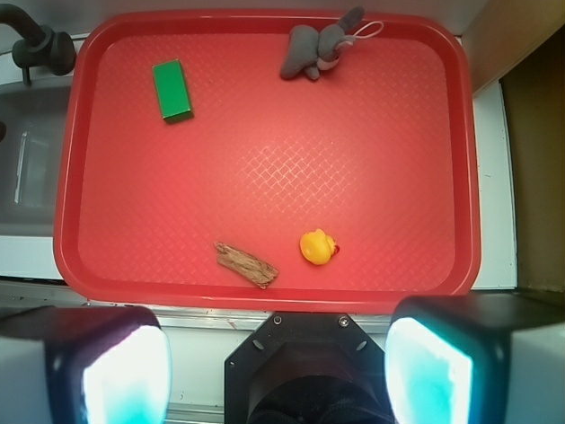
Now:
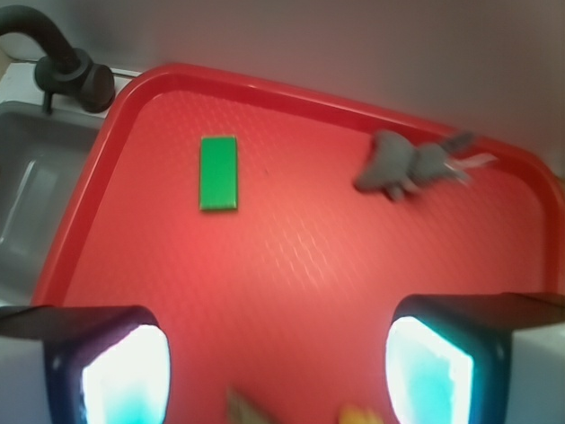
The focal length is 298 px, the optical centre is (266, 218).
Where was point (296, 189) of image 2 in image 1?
[236, 90]
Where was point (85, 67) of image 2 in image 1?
[50, 36]
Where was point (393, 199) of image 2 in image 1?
[313, 79]
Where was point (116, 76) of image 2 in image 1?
[74, 41]
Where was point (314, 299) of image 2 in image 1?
[267, 168]
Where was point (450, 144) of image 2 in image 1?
[345, 21]
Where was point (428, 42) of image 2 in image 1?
out of view
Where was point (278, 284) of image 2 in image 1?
[236, 164]
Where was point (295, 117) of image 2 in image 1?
[224, 34]
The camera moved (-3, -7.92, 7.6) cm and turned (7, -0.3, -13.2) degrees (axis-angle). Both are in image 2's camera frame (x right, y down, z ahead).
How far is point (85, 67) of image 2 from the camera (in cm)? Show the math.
Match in image 1: (50, 36)
Lens distortion: too large to triangulate
Estimated depth ≈ 25.9 cm
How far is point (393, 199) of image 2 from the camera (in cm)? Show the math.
Match in image 1: (313, 79)
Lens distortion: small
With the camera's turn undone = (313, 79) rotated by (-7, 0.3, 13.2) degrees = (338, 134)
Shift in y = 134 - 199 = -65 px
Pixels from centre = 134 - 218 = -84 px
Depth = (focal length · move down - pixels from centre · move ahead) / shift = (298 · (-7.92) - (-84) · 7.6) / (-65) = (-2360.16 - (-638.4)) / (-65) = -1721.76 / (-65) = 26.5 cm
